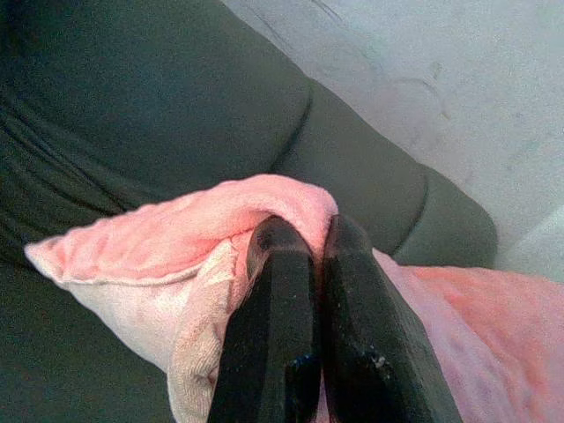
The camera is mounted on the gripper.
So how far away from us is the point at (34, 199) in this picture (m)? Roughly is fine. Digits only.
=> 0.58
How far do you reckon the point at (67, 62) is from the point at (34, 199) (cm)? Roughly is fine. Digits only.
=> 23
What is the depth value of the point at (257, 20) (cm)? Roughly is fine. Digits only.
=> 89
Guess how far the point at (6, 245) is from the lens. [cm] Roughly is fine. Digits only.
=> 58
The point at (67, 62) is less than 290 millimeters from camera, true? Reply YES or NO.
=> NO
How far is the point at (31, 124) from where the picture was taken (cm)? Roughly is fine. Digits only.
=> 57
